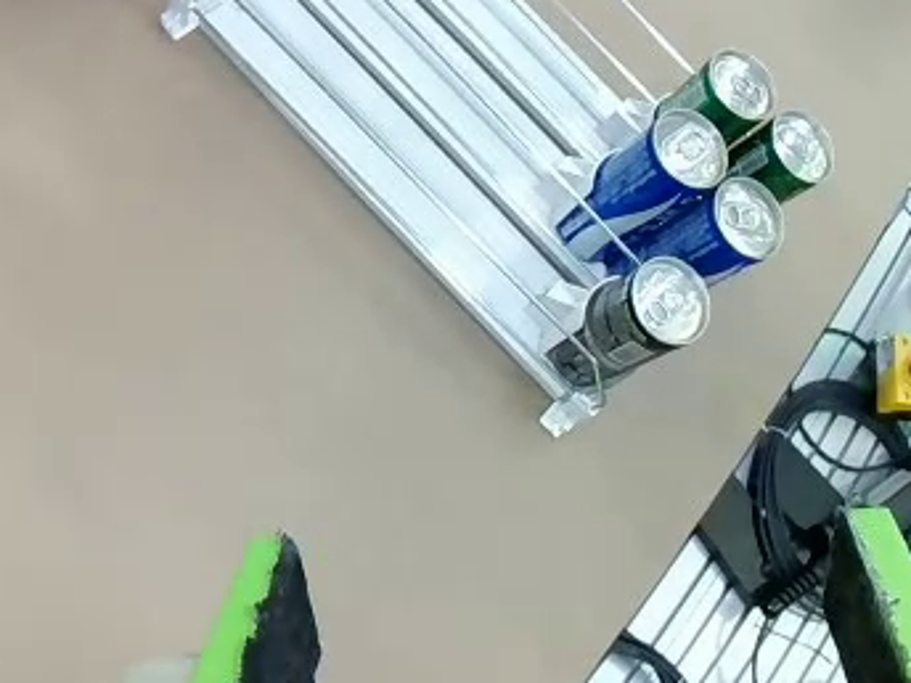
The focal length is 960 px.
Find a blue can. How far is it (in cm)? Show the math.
Position in the image: (676, 160)
Endpoints: (614, 154), (662, 211)
Span in pixels = sqrt((662 - 614)**2 + (211 - 154)**2) = 75 px
Actual span ~ 4.6 cm
Depth = focal length * actual span / span in pixels = 960 * 4.6 / 75 = 58.9 cm
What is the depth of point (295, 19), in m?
0.63
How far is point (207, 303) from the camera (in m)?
0.56
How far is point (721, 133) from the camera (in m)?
0.60
